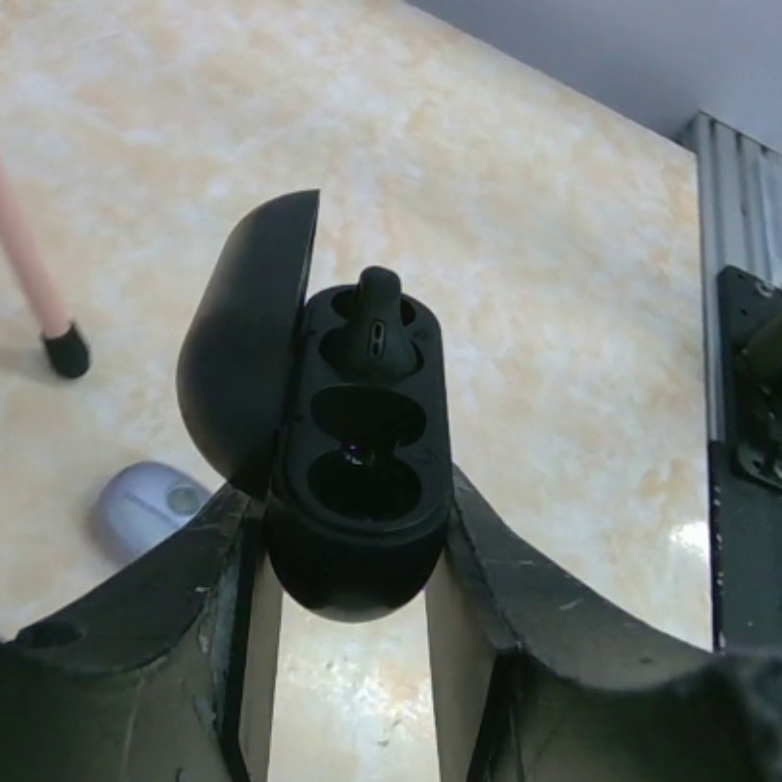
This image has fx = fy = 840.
1. Range to the open charging case @ (361, 474)? [metres] A rough figure will do. Digits only.
0.11
2. Does the lid @ (237, 349) stretch wider than 0.03m? Yes or no?
no
